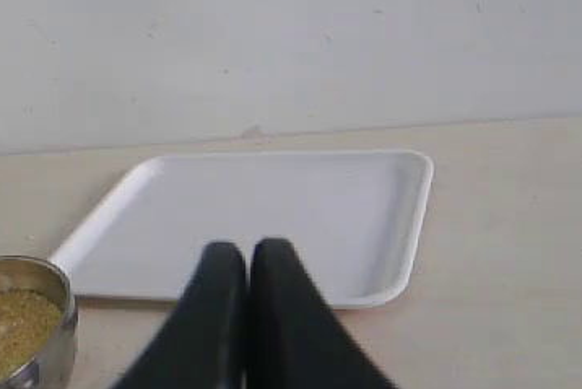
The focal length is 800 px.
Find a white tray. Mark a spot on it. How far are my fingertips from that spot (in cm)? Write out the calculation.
Where the fingertips would meet: at (248, 295), depth ≈ 12.0 cm
White tray: at (347, 207), depth ≈ 58.7 cm
Forward = object depth − fingertip depth = 58.7 − 12.0 = 46.7 cm
Right of the fingertips ≈ 7.0 cm
Down from the fingertips ≈ 6.0 cm
Total distance = √(forward² + right² + down²) = √(46.7² + 7.0² + 6.0²) = 47.6 cm
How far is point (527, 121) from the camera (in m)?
0.67
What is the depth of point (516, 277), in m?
0.48
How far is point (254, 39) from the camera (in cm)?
69.4
